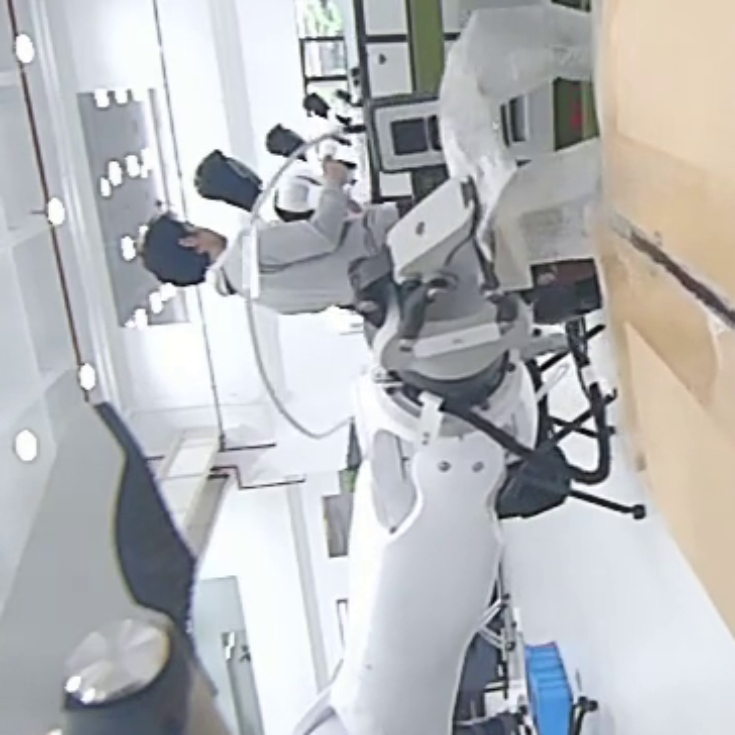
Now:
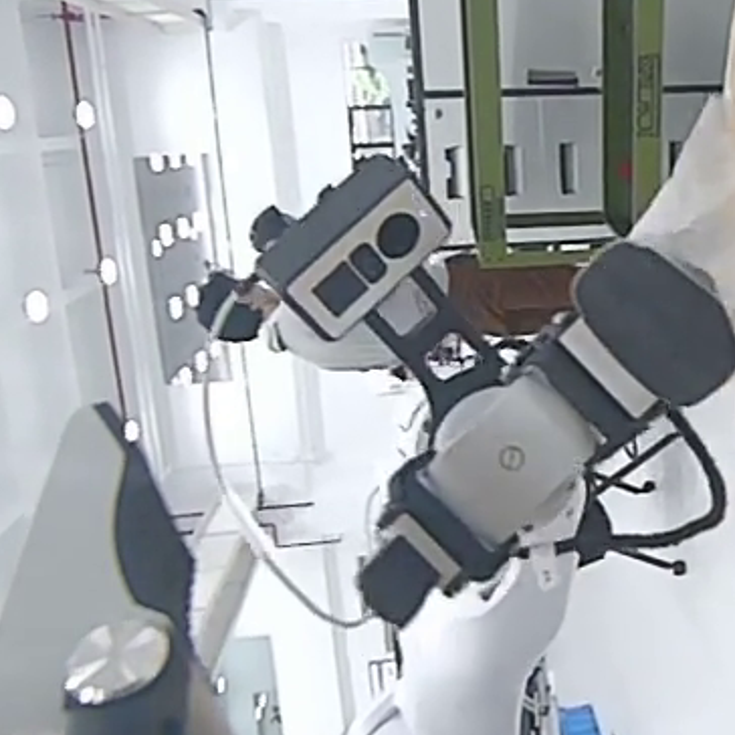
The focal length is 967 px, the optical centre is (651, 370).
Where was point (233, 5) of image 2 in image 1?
out of view
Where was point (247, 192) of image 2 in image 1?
[196, 129]
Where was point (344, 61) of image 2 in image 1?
out of view
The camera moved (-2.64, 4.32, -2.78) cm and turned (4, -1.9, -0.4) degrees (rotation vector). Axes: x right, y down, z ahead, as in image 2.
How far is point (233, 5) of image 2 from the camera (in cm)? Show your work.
Same point in image 1: out of view, so can't triangulate
Depth ≈ 612.1 cm
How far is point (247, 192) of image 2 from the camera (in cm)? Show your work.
Same point in image 1: (196, 129)
Lens distortion: small
Corrected for the turn = (196, 129) rotated by (-4, 1.9, 0.4) degrees = (242, 200)
Disparity in y = 200 - 192 = 8 px, too small to triangulate
Depth ≈ 634.8 cm
